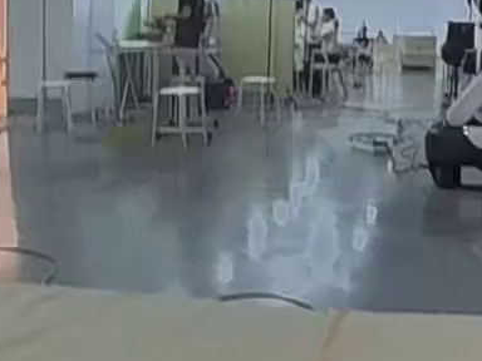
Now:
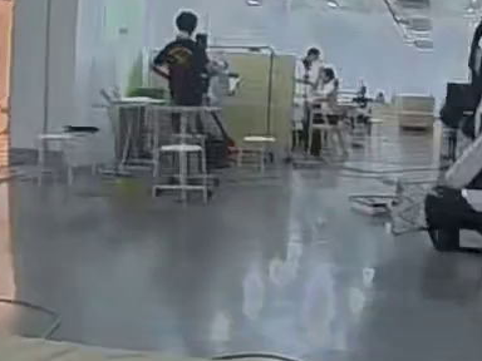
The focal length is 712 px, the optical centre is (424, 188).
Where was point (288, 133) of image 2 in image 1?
[289, 73]
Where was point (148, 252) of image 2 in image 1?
[150, 196]
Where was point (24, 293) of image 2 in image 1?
[26, 241]
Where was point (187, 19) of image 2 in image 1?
out of view
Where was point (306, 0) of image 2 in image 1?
out of view
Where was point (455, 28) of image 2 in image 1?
out of view
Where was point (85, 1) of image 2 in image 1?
out of view
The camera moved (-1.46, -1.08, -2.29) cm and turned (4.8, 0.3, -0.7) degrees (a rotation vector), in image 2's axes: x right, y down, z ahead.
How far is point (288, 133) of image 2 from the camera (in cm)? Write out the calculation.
In image 1: (289, 73)
Lens distortion: small
With the camera's turn undone = (289, 73) rotated by (-4.8, -0.3, 0.7) degrees = (288, 132)
Shift in y = 132 - 133 = -1 px, too small to triangulate
Estimated depth ≈ 654.5 cm
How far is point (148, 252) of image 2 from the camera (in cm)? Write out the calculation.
In image 1: (150, 196)
Lens distortion: too large to triangulate
Estimated depth ≈ 376.0 cm
